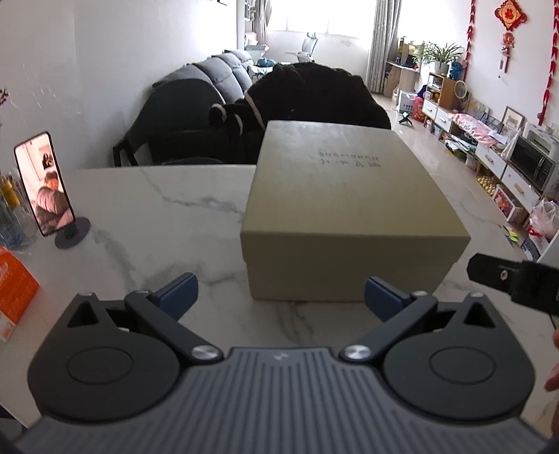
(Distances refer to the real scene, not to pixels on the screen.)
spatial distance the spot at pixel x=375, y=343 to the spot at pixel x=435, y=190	30 cm.
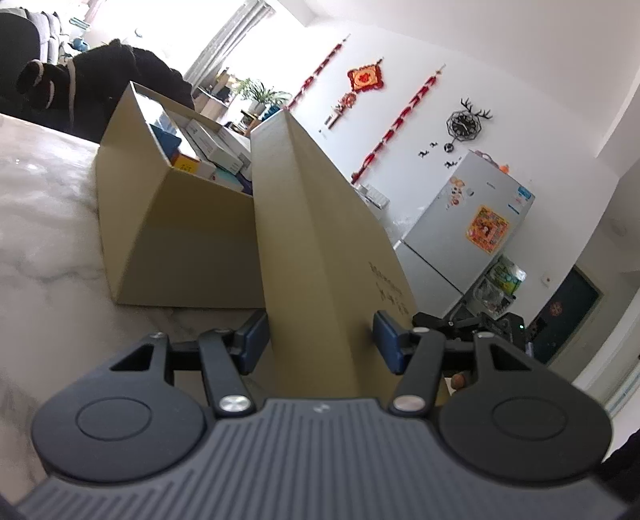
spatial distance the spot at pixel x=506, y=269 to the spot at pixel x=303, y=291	192 cm.
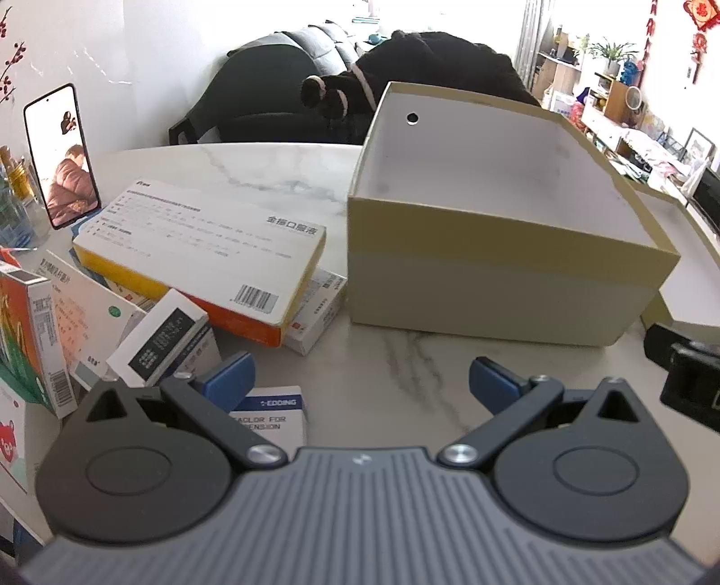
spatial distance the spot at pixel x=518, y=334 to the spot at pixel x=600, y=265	9 cm.
